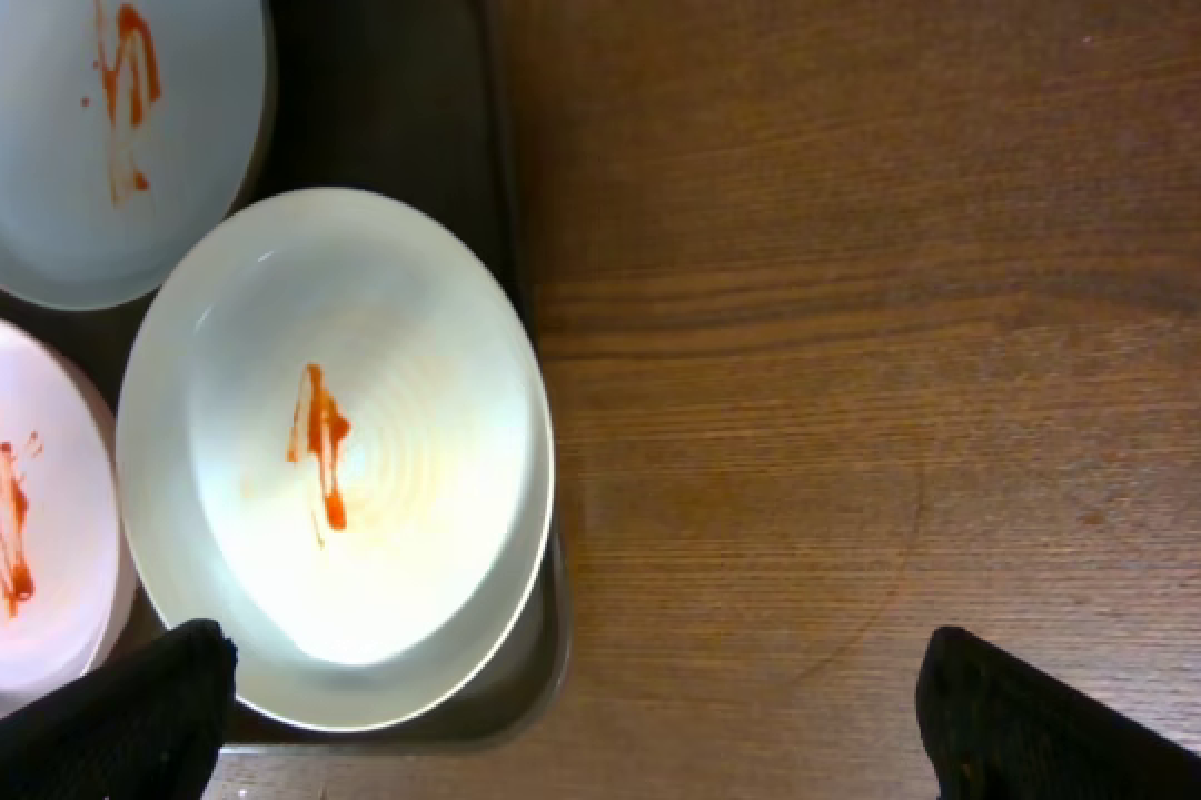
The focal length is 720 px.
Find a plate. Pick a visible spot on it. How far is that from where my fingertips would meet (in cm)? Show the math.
Where the fingertips would meet: pixel (570, 662), depth: about 9.5 cm
Plate: pixel (339, 434), depth: about 26.5 cm
Ahead = object depth - fingertip depth = 26.5 - 9.5 = 17.0 cm
Right of the fingertips: about -8.5 cm
Down from the fingertips: about -2.1 cm
Distance = sqrt(ahead^2 + right^2 + down^2) = sqrt(17.0^2 + (-8.5)^2 + (-2.1)^2) = 19.1 cm
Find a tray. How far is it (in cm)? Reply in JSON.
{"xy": [392, 121], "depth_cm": 27.4}
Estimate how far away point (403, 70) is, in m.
0.273
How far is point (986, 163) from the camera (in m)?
0.220
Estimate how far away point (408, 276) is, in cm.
25.1
